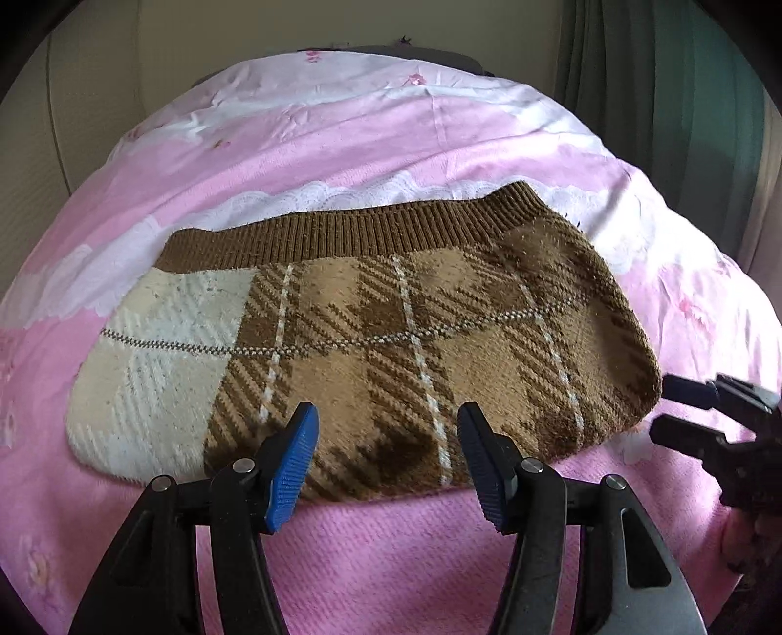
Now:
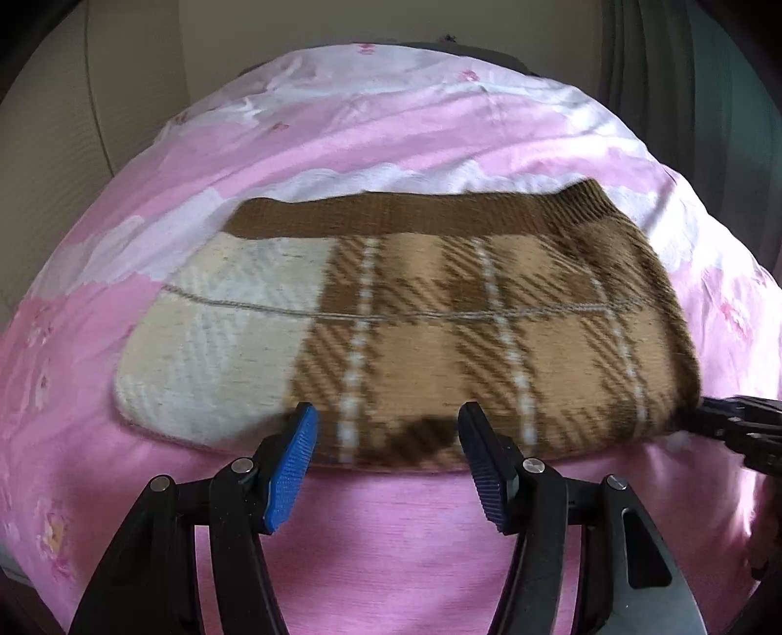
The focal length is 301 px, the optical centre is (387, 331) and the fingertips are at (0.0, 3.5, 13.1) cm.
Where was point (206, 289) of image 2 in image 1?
[139, 330]
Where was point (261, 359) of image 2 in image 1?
[186, 400]
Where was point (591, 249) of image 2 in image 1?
[518, 254]
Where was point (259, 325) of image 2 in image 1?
[184, 365]
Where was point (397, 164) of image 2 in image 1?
[326, 182]
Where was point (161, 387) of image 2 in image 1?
[106, 431]
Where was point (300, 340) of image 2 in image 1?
[220, 378]
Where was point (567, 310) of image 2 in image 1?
[490, 321]
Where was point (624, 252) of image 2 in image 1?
[555, 252]
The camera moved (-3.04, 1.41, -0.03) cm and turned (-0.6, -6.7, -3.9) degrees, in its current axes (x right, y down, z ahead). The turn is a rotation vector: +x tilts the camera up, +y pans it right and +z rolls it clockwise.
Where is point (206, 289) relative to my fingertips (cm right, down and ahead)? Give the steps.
In image 1: (139, 330)
Lens distortion: too large to triangulate
Estimated depth ≈ 18.6 cm
Right of the camera ≈ -12.9 cm
Down from the camera ≈ -3.0 cm
Offset = (right, down, depth) - fingertips = (-12.9, -3.0, 18.6) - (0.0, 3.5, 13.1) = (-12.9, -6.5, 5.5) cm
Would the fingertips close on that exact spot? no
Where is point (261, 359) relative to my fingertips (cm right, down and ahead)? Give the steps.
In image 1: (186, 400)
Lens distortion: too large to triangulate
Estimated depth ≈ 15.4 cm
Right of the camera ≈ -6.9 cm
Down from the camera ≈ 1.6 cm
Offset = (right, down, depth) - fingertips = (-6.9, 1.6, 15.4) - (0.0, 3.5, 13.1) = (-6.9, -1.9, 2.3) cm
Would the fingertips close on that exact spot? no
